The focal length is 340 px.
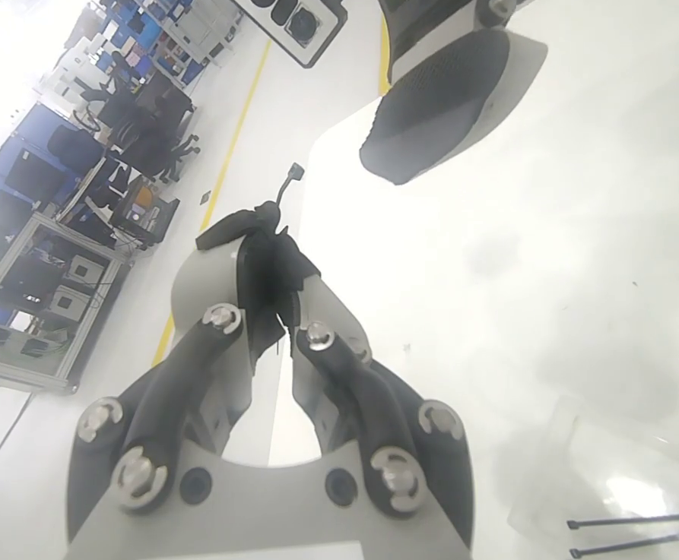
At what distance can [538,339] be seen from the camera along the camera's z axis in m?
0.336

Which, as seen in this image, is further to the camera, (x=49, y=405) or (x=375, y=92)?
(x=49, y=405)

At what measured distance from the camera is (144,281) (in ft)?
8.443

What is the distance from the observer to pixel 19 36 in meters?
4.797

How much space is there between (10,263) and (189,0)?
4.580 m

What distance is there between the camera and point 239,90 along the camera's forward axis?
336.2 cm

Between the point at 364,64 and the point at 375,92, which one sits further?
the point at 364,64

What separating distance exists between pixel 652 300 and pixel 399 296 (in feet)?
0.658

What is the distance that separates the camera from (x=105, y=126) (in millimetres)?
3437

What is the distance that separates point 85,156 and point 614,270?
13.315 ft

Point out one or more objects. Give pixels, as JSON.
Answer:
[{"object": "zip tie", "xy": [296, 172]}]

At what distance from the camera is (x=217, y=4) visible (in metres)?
4.612

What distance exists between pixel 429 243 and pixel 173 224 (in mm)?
2836

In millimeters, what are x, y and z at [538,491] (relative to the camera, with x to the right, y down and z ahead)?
(136, 149, 296)

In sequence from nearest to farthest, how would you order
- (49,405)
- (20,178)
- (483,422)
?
(483,422), (20,178), (49,405)

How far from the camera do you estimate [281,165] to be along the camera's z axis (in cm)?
208.8

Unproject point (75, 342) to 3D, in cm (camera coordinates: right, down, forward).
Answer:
(-214.9, 51.3, 245.0)

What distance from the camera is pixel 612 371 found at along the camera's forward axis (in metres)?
0.303
